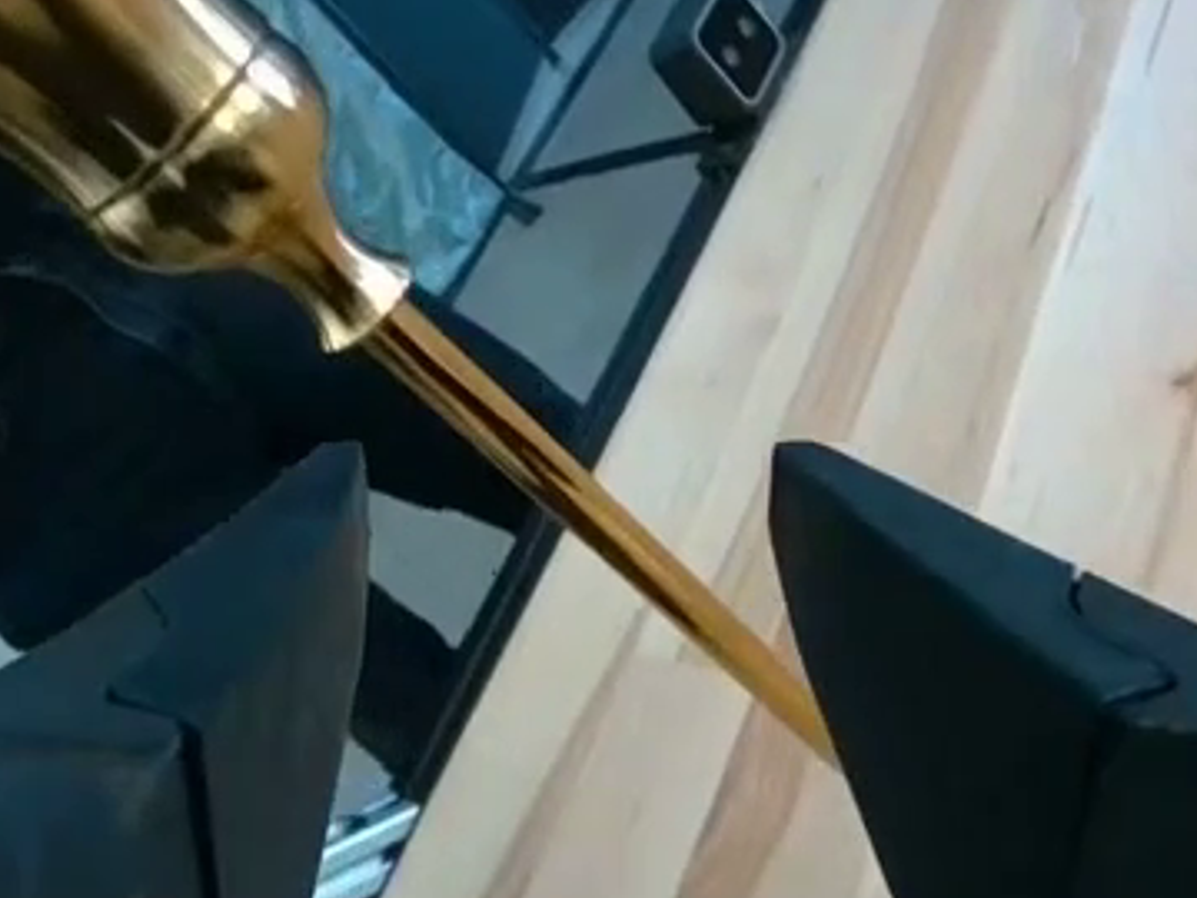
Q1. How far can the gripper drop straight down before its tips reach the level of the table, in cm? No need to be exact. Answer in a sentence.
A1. The tips are 16 cm up.

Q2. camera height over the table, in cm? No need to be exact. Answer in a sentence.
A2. It's 23 cm up.

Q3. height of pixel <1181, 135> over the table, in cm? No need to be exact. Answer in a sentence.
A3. Its height is 0 cm.

